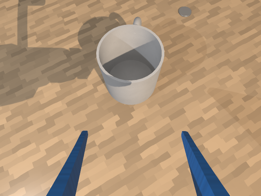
**Question:** You're trying to reach the coin. Move left or right?
**Answer:** right

**Question:** How far in the gripper's pointing direction does the coin lie beyond the fingertips? (Unit: cm)
**Answer:** 27.5 centimeters

**Question:** From the tips of the fingers, how far forward along the approach axis is the mug? (Unit: cm)
**Answer:** 18.9 centimeters

